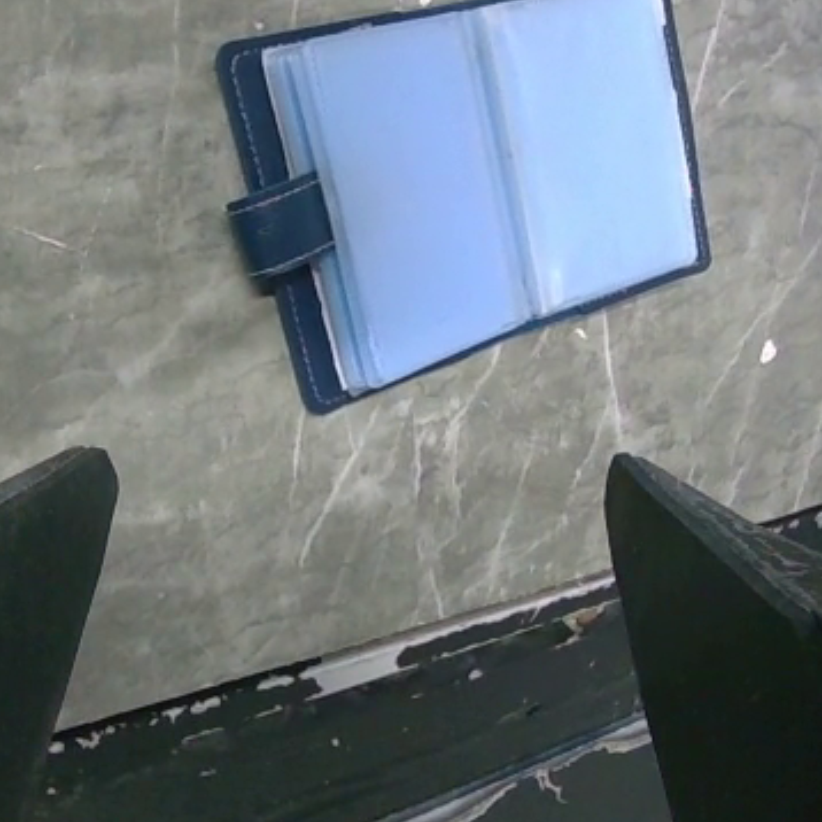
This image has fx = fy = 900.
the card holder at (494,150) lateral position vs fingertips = Right 2.7 centimetres.
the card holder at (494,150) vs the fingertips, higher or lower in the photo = Higher.
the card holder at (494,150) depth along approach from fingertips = 13.9 centimetres.
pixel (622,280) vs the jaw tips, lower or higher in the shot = Higher.
